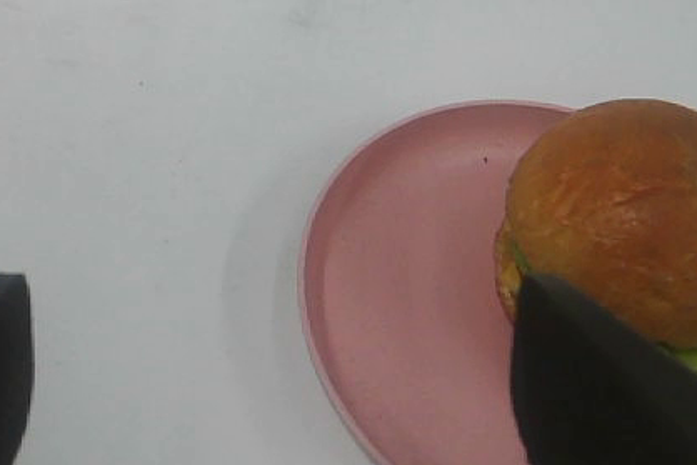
Advance the TCP 10 inches along its approach direction: would it remain short of the pink round plate at x=406, y=325? Answer: No
Would you say the pink round plate at x=406, y=325 is left or right of the gripper? Answer: Right
Please say whether the burger at x=639, y=200 lies to the right of the robot's hand. Answer: Yes
remaining TCP advance to the burger at x=639, y=200? Answer: 6.5 inches
